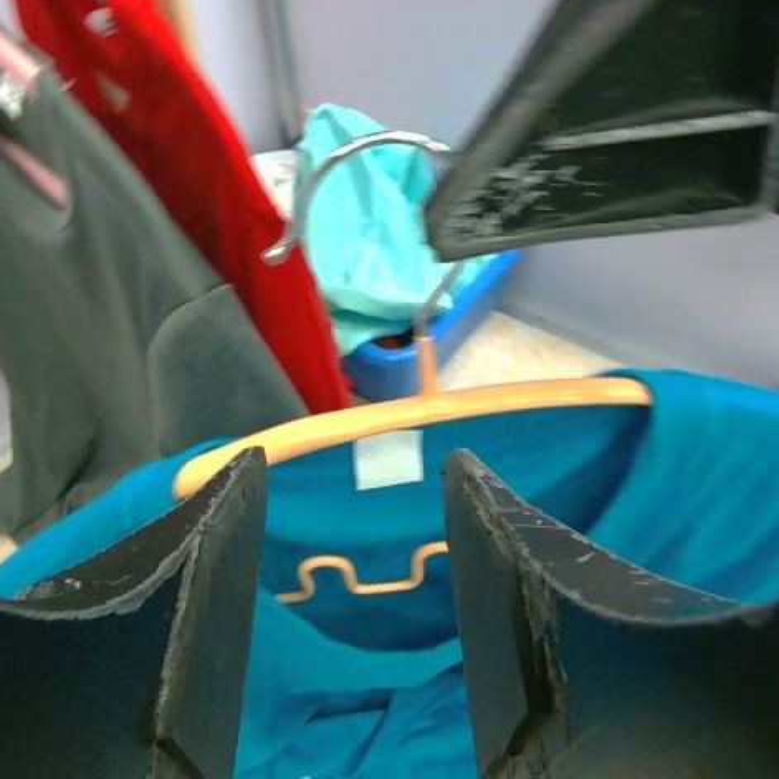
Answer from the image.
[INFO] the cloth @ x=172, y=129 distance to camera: 386 mm
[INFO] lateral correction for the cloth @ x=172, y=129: left
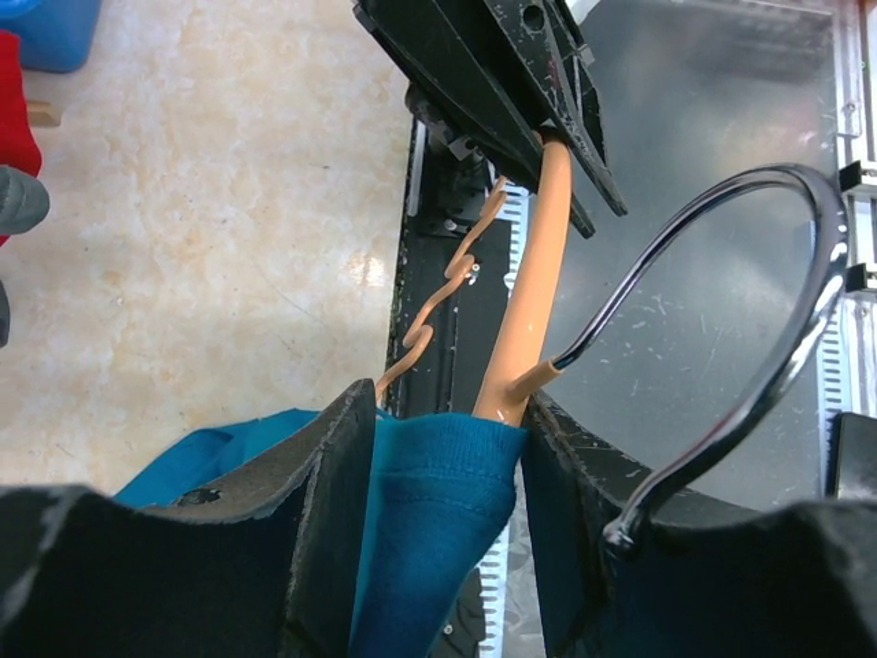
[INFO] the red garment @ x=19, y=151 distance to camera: 339 mm
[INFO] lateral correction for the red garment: left
